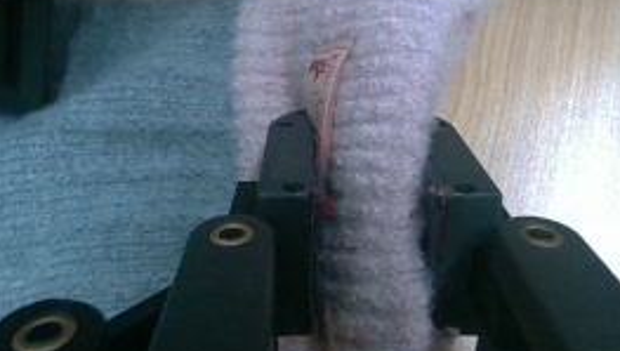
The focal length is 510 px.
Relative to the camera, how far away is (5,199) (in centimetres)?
11.2

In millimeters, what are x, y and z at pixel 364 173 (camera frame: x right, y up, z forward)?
(9, 1, 87)

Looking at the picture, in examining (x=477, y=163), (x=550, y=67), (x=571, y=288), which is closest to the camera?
(x=571, y=288)

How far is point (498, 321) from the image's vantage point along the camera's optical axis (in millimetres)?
71

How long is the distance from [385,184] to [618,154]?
72 millimetres

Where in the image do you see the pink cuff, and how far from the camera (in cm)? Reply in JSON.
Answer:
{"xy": [373, 163], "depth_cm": 8.6}

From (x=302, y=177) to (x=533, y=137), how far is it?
0.074m

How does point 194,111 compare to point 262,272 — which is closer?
point 262,272

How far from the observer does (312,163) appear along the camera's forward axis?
0.278ft

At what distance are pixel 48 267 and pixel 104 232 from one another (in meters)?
0.013

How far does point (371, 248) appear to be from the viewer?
0.084 metres

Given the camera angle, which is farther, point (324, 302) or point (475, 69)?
point (475, 69)

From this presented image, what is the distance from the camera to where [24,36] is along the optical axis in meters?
0.111

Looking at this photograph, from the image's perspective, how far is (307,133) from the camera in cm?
9.5

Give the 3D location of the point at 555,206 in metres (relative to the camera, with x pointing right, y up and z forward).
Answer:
(0.057, -0.007, 0.120)

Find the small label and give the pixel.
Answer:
(324, 88)

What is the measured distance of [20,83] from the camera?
107 millimetres

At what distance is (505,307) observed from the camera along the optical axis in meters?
0.069

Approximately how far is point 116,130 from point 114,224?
2.1cm
